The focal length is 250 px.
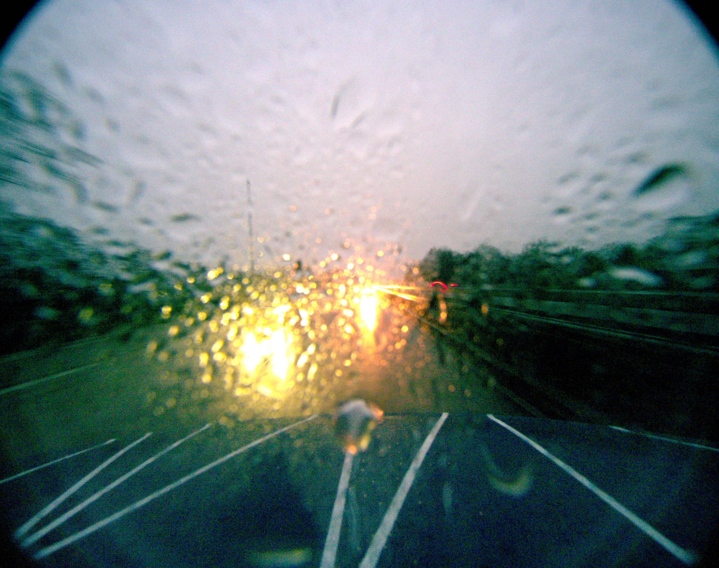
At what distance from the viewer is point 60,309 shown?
25.0 meters

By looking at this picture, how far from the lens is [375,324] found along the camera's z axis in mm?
10230

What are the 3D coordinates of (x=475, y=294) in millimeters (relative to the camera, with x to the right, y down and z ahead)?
(3276, 229, 7192)

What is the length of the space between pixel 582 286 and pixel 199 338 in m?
42.0

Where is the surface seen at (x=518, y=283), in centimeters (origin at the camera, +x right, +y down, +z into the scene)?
(3202, -65, 5129)

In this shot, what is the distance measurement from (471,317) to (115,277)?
153 feet

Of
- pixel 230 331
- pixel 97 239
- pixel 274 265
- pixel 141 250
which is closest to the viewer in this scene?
pixel 230 331

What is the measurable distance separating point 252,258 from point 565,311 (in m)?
29.0

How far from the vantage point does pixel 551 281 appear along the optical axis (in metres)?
42.1

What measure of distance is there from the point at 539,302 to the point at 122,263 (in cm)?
4238

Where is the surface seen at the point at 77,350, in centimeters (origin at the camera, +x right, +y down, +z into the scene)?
(-846, 191, 753)

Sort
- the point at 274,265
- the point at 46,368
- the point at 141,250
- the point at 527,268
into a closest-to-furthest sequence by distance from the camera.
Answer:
the point at 46,368
the point at 141,250
the point at 274,265
the point at 527,268

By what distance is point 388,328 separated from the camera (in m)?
9.39

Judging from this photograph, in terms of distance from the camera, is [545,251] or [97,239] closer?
[97,239]

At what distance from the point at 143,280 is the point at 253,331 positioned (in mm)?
37863

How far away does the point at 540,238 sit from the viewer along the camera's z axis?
70068 mm

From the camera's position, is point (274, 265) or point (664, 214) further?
point (274, 265)

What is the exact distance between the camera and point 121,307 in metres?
33.1

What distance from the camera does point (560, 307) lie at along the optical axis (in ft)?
13.7

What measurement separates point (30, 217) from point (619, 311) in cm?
4428

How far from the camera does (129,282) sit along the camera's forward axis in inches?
1303

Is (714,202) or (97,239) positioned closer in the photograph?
(714,202)

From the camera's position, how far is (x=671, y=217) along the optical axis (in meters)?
15.1
